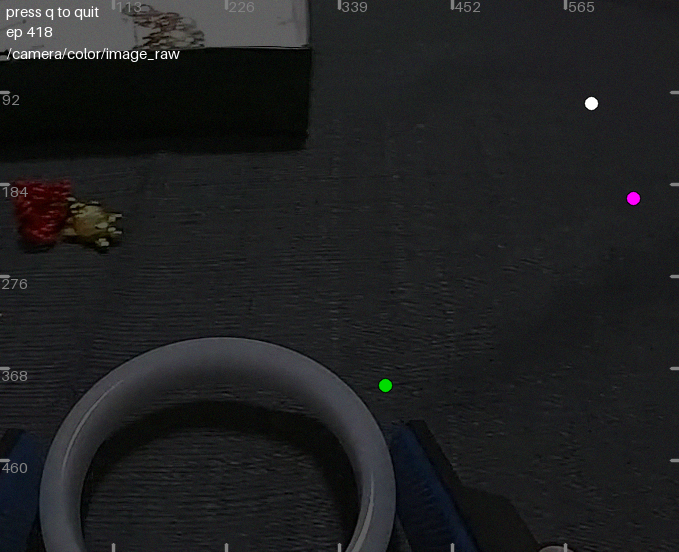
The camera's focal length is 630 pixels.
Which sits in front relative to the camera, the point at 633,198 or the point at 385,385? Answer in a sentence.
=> I'd say the point at 385,385.
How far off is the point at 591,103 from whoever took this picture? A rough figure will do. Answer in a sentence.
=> That's 259 mm.
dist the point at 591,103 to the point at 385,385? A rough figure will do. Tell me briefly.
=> Roughly 181 mm in a straight line.
